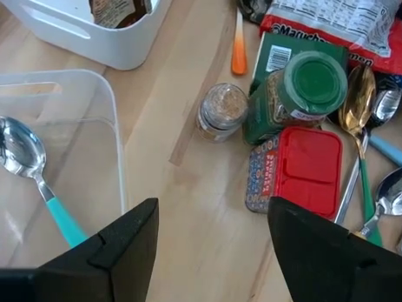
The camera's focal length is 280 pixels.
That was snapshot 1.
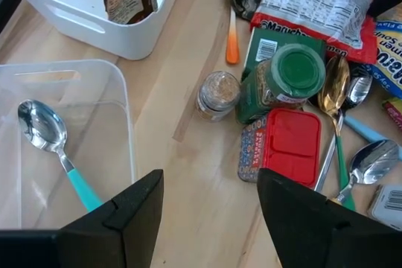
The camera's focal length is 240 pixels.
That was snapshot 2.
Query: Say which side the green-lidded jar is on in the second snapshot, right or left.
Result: right
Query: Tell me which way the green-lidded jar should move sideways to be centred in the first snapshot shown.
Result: left
